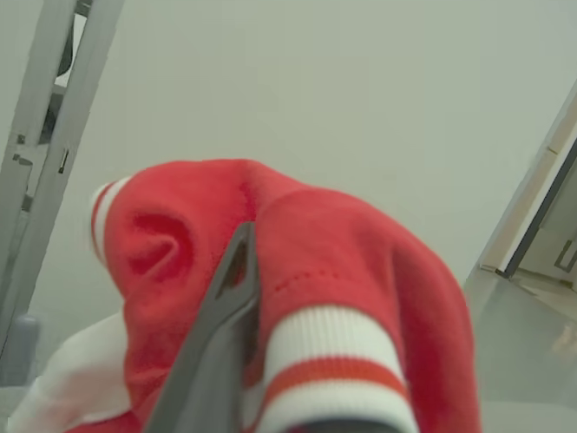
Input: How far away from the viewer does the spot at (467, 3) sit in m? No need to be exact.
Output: Roughly 0.76 meters.
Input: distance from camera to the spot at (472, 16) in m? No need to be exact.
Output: Close to 0.77 meters.
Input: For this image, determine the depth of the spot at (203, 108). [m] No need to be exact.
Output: Estimated at 0.61 meters.
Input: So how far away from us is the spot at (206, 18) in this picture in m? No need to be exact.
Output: That's 0.56 meters.
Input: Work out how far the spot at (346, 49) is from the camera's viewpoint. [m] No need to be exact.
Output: Roughly 0.68 meters.
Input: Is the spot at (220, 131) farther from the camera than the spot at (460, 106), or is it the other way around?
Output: It would be the spot at (460, 106).
